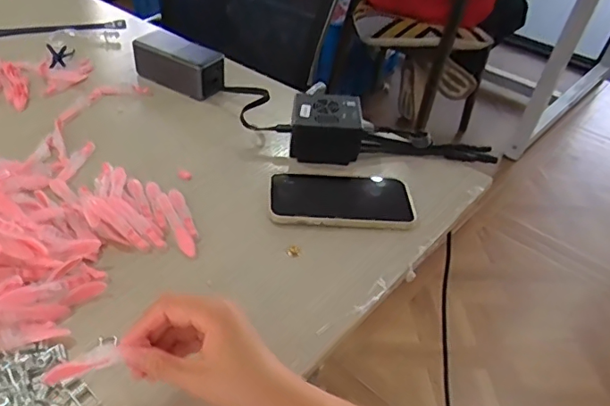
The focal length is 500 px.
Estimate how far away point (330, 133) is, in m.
0.55
